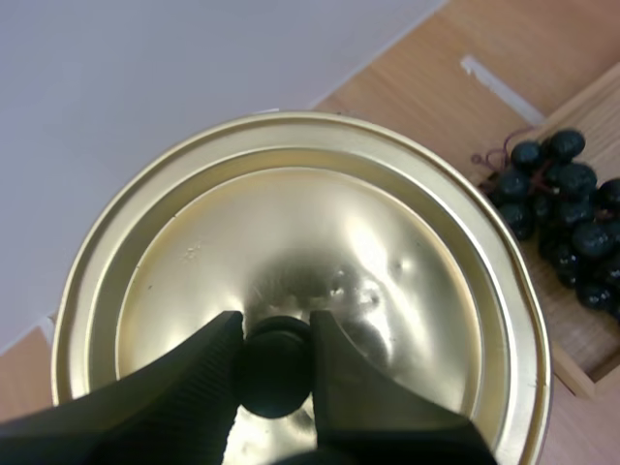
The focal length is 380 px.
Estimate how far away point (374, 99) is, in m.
0.342
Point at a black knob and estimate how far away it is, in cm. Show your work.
Position in the image: (276, 372)
Edge pixels: (273, 317), (273, 418)
Apparent size = 418 − 317 = 101 px
Real size ≈ 3.1 cm
Distance from the camera = focal length × real size ÷ apparent size = 380 × 3.1 ÷ 101 = 11.7 cm
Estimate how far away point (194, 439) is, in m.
0.081
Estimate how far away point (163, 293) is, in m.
0.146
